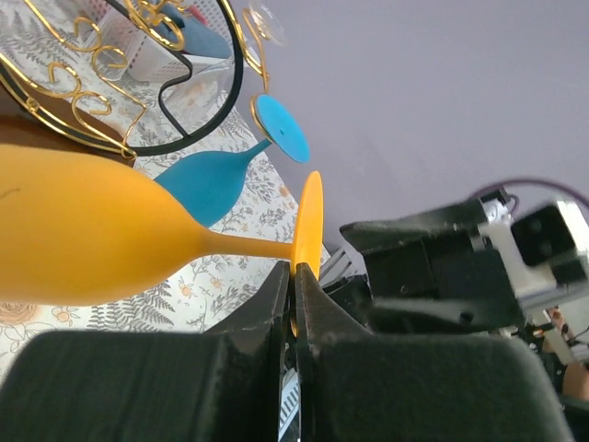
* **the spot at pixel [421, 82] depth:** 29 inches.
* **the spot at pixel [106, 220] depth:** 5 inches.
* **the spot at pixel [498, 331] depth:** 9 inches.
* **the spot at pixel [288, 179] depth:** 34 inches.
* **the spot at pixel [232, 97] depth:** 16 inches.
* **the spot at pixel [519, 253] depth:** 11 inches.
